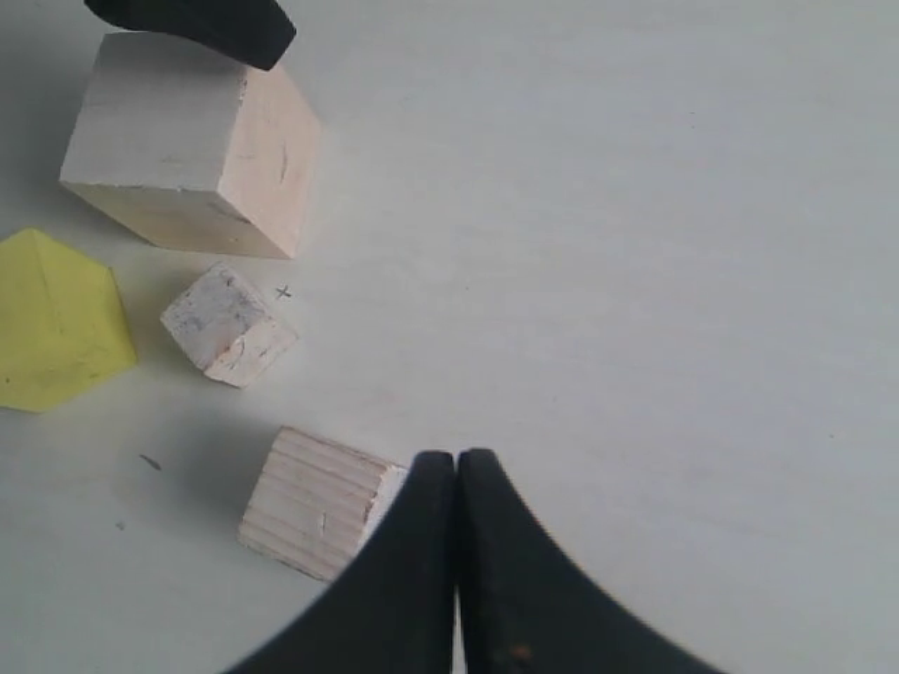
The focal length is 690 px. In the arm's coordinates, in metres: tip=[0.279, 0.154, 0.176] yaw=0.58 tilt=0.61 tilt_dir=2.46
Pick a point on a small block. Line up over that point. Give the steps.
Small block: pixel (323, 497)
Spot straight below the gripper: (534, 482)
Offset right in the image ≈ -0.080 m
Offset up in the image ≈ -0.006 m
Image right, in the arm's axes = (cos(yaw), sin(yaw)) = (cos(0.58), sin(0.58)) = (0.836, 0.548)
Image up, in the arm's axes = (-sin(yaw), cos(yaw)) = (-0.548, 0.836)
Move = offset right * image right + offset up * image up = -0.080 * (0.836, 0.548) + (-0.006) * (-0.548, 0.836) = (-0.064, -0.049) m
New position = tip + move = (0.279, 0.154) + (-0.064, -0.049) = (0.215, 0.105) m
Length of the move = sqrt((-0.064)^2 + (-0.049)^2) = 0.081 m
Lined up before the move (within 0.02 m)? 0.081 >= 0.02, so no
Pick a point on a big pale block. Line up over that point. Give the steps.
Big pale block: pixel (191, 148)
Spot straight below the gripper: (534, 482)
Offset right in the image ≈ -0.139 m
Offset up in the image ≈ 0.138 m
Image right, in the arm's axes = (cos(yaw), sin(yaw)) = (cos(0.58), sin(0.58)) = (0.836, 0.548)
Image up, in the arm's axes = (-sin(yaw), cos(yaw)) = (-0.548, 0.836)
Move = offset right * image right + offset up * image up = -0.139 * (0.836, 0.548) + 0.138 * (-0.548, 0.836) = (-0.192, 0.039) m
New position = tip + move = (0.279, 0.154) + (-0.192, 0.039) = (0.087, 0.193) m
Length of the move = sqrt((-0.192)^2 + 0.039^2) = 0.196 m
Lined up before the move (within 0.02 m)? 0.196 >= 0.02, so no
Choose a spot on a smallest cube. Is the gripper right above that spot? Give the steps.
Smallest cube: pixel (219, 322)
Spot straight below the gripper: (534, 482)
Offset right in the image ≈ -0.140 m
Offset up in the image ≈ 0.069 m
Image right, in the arm's axes = (cos(yaw), sin(yaw)) = (cos(0.58), sin(0.58)) = (0.836, 0.548)
Image up, in the arm's axes = (-sin(yaw), cos(yaw)) = (-0.548, 0.836)
Move = offset right * image right + offset up * image up = -0.140 * (0.836, 0.548) + 0.069 * (-0.548, 0.836) = (-0.155, -0.019) m
New position = tip + move = (0.279, 0.154) + (-0.155, -0.019) = (0.124, 0.135) m
Length of the move = sqrt((-0.155)^2 + (-0.019)^2) = 0.156 m
Lined up (within 0.02 m)? 0.156 >= 0.02, so no
